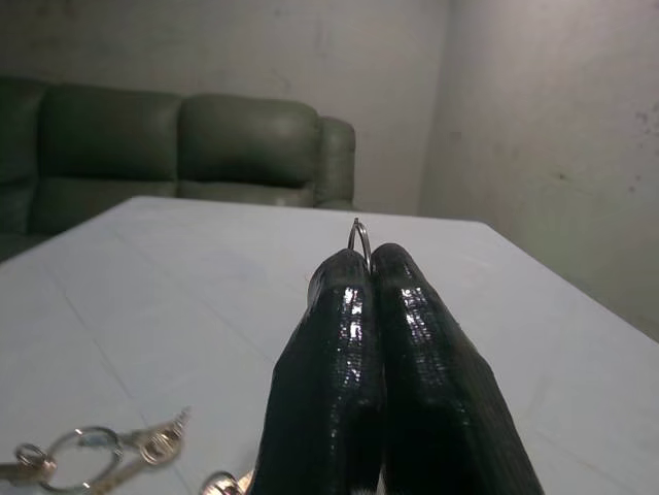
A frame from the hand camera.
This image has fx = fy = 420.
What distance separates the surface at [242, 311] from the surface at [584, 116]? 885 mm
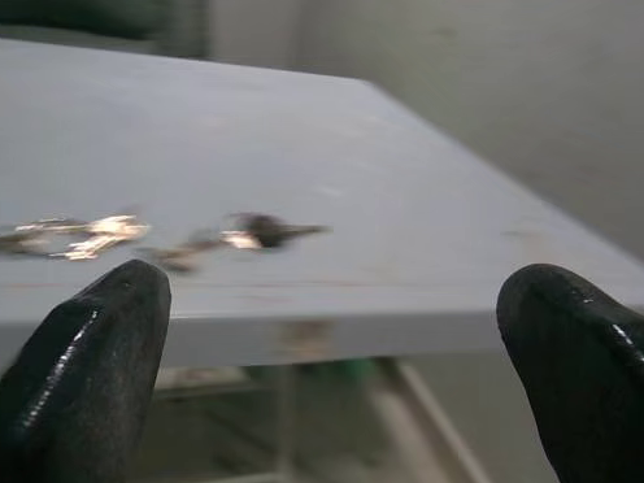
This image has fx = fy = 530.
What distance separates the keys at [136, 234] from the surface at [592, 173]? 764 mm
